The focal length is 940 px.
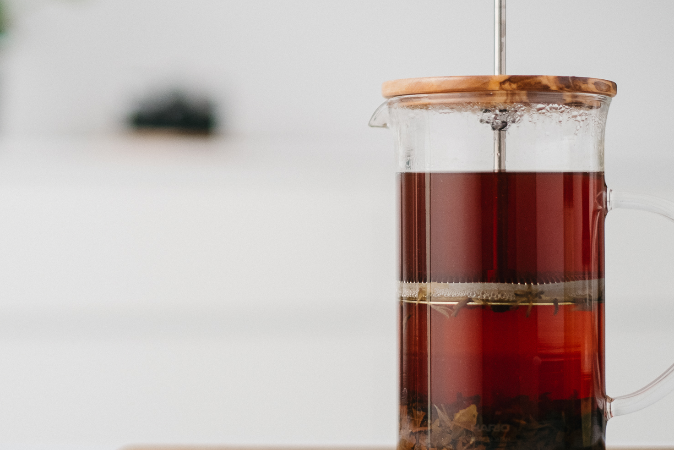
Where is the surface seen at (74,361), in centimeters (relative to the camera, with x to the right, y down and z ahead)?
(-58, 30, 207)

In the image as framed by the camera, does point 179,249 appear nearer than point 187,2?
Yes

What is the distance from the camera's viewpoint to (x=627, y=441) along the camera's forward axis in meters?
2.26

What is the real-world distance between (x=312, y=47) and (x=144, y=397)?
41.2 inches

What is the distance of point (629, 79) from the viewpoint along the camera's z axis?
2.61 m

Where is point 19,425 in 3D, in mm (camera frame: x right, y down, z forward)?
(-702, 443, 2071)

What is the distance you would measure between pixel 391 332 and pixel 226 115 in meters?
0.80

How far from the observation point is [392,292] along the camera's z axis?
2.12 m

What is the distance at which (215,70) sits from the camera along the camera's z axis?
2527 mm

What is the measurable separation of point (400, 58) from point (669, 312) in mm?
963

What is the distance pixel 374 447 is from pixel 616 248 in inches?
59.1

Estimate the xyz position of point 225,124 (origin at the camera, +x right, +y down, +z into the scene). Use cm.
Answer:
(-30, -27, 254)

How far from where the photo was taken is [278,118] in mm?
2547

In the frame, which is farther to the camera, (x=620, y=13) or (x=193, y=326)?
(x=620, y=13)

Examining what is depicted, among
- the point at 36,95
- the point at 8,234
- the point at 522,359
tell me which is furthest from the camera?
the point at 36,95

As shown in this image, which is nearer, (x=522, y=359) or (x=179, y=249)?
(x=522, y=359)

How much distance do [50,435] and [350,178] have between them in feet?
2.86

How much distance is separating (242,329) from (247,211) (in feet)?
0.86

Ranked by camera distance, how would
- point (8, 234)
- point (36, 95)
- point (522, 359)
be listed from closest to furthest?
point (522, 359) → point (8, 234) → point (36, 95)

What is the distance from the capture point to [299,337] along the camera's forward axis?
82.7 inches

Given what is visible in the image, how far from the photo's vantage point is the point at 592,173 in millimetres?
626

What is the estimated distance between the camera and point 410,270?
625 mm

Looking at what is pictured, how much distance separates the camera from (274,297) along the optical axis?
209 centimetres
